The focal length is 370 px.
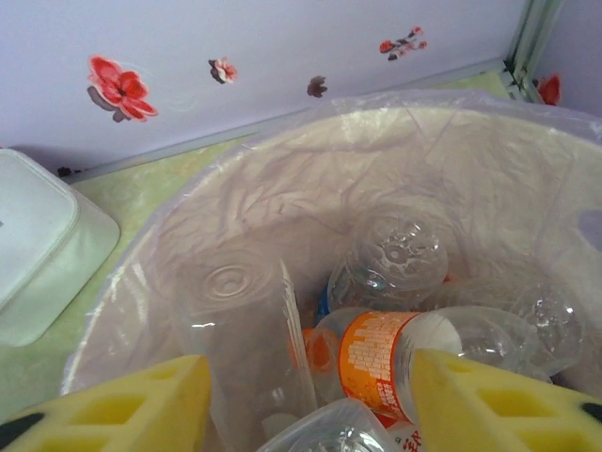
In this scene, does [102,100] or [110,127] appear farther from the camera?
[110,127]

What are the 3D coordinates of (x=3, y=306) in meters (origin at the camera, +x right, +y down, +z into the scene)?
(-0.369, 0.098, 0.445)

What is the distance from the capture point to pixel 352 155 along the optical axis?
0.195 metres

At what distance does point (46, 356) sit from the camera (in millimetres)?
497

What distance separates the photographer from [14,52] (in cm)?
46.9

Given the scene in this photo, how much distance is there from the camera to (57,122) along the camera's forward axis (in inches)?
22.51

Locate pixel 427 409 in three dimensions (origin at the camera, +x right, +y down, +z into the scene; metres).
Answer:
(0.028, 0.042, 0.083)

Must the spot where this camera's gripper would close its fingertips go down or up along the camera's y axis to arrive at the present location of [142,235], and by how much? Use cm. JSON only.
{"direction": "up", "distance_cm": 3.2}

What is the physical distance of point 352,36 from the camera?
0.508 m

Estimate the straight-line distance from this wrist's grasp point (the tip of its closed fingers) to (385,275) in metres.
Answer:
0.145

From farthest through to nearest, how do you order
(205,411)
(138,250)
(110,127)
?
(110,127), (138,250), (205,411)

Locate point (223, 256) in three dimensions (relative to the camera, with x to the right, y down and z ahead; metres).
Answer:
(-0.045, 0.017, 0.204)

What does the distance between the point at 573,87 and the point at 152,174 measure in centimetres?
63.0

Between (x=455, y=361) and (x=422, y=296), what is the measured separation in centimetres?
14.9

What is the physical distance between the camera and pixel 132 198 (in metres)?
0.591

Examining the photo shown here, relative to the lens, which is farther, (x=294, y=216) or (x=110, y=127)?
(x=110, y=127)

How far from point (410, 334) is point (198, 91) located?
0.520 m

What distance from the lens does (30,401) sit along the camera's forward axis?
1.552ft

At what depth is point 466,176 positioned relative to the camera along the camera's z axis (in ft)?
0.616

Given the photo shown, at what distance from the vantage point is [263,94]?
1.889 ft

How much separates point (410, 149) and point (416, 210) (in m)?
0.054

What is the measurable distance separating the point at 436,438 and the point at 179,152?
2.015 ft

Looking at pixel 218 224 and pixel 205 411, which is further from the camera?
pixel 218 224

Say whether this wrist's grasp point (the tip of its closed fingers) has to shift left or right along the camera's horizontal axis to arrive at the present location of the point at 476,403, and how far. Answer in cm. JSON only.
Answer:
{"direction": "right", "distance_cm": 2.9}

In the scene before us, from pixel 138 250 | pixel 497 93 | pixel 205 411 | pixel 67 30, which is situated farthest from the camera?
pixel 497 93

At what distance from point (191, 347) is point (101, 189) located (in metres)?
0.528

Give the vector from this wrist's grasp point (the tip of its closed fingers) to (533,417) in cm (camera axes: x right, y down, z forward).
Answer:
(3.6, -0.5, -3.3)
